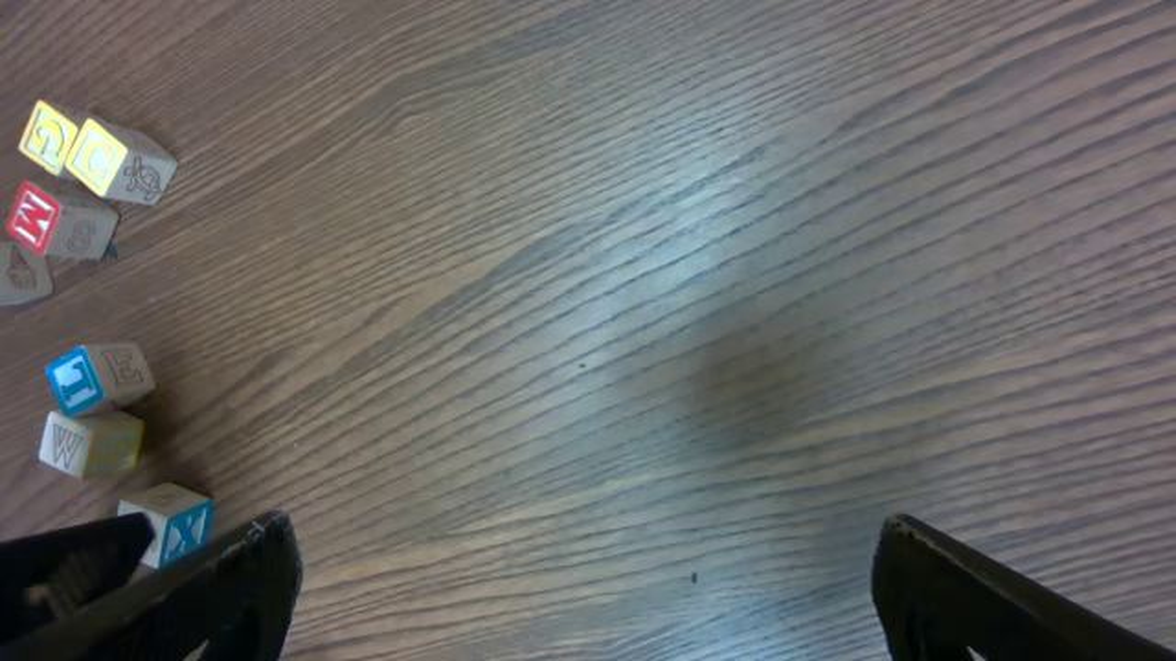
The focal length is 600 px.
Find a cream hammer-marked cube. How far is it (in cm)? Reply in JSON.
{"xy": [87, 443], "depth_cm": 30.9}
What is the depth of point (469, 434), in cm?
29.5
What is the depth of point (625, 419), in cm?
27.7
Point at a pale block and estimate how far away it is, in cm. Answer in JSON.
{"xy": [63, 223], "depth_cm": 30.9}
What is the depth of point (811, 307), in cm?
25.7
